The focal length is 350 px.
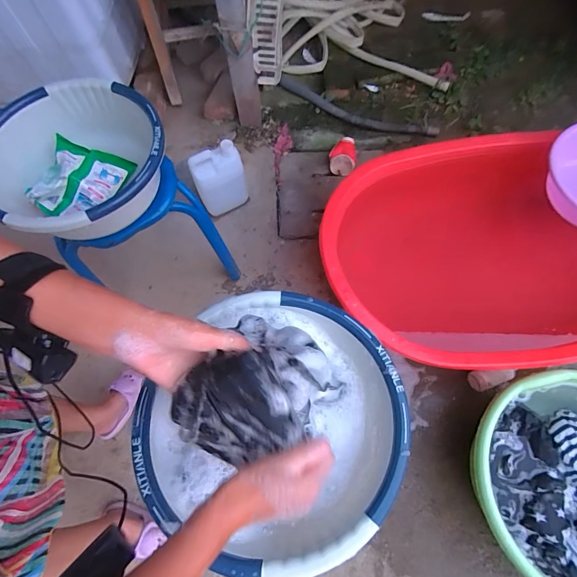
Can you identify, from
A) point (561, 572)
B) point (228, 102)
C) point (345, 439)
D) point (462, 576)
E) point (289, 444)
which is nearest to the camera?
point (289, 444)

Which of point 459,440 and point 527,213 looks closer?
point 459,440

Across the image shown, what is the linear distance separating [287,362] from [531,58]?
5.345ft

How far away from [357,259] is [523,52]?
109.4 centimetres

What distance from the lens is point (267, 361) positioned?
0.322m

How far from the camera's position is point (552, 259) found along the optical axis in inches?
41.28

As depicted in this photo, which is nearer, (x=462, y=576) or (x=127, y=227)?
(x=127, y=227)

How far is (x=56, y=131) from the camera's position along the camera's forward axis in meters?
0.756

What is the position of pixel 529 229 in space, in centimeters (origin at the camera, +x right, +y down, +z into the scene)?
(72.1, -17.4, 107.0)

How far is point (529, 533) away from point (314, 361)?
696mm

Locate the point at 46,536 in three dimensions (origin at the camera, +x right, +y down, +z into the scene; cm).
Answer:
(-41.1, 42.2, 57.8)

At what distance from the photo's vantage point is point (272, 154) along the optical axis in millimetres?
1344

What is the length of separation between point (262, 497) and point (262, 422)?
62mm

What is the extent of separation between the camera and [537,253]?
1070 mm

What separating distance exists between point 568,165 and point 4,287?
51.51 inches

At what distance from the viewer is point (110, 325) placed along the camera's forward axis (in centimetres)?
29.5

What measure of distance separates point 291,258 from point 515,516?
87.6cm

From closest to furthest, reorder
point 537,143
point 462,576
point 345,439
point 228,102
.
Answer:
point 345,439 → point 462,576 → point 537,143 → point 228,102

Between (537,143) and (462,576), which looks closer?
(462,576)

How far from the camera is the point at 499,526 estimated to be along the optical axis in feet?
2.351

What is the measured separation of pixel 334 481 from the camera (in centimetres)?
48.8

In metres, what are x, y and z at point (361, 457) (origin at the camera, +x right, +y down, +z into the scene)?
(0.103, 0.242, 0.493)

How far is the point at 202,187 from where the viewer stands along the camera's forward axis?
1120 millimetres
